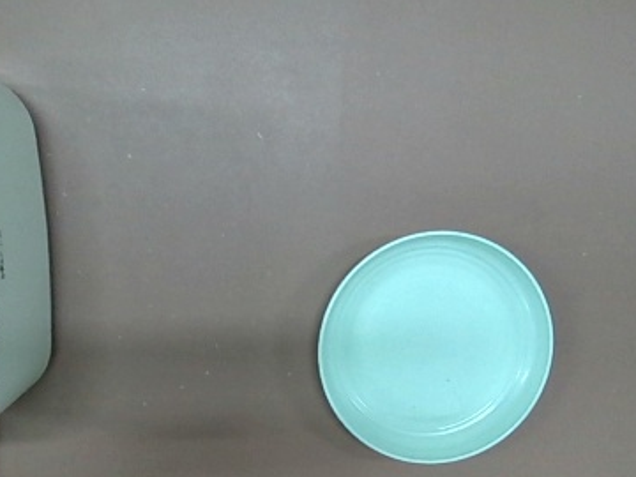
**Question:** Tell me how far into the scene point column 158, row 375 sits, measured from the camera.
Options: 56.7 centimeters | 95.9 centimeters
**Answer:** 56.7 centimeters

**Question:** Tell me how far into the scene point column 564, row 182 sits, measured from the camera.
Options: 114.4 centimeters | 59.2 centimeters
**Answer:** 59.2 centimeters

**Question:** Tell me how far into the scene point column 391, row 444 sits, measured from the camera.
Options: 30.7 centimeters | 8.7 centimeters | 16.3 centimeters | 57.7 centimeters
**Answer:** 57.7 centimeters

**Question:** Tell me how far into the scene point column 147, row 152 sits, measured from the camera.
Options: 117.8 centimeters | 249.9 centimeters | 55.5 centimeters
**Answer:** 55.5 centimeters

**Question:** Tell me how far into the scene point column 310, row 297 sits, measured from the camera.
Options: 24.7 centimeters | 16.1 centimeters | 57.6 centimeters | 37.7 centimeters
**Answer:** 57.6 centimeters

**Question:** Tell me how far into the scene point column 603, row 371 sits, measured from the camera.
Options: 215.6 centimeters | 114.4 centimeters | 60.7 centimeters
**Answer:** 60.7 centimeters

